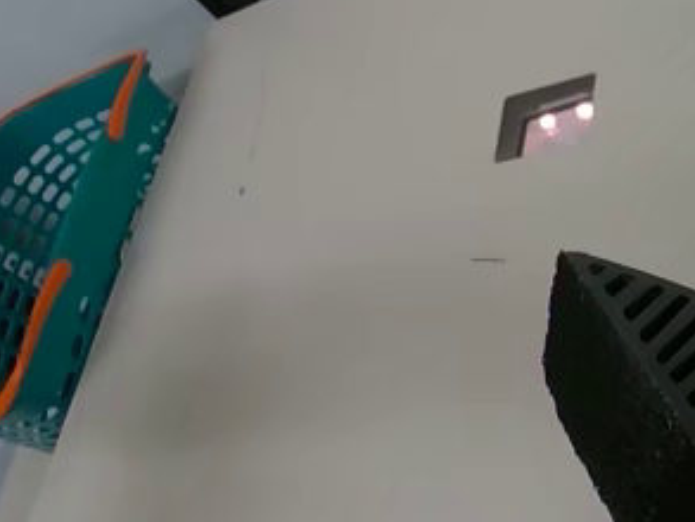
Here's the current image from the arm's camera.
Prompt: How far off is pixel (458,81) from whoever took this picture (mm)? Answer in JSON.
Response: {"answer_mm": 637}

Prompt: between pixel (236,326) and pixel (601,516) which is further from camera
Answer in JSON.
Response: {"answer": "pixel (236,326)"}

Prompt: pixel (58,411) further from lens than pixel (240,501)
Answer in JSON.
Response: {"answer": true}

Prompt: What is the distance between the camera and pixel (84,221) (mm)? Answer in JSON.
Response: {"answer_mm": 754}

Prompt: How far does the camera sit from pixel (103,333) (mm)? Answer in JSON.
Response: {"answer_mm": 753}

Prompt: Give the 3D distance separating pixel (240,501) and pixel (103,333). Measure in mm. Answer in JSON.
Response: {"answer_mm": 245}

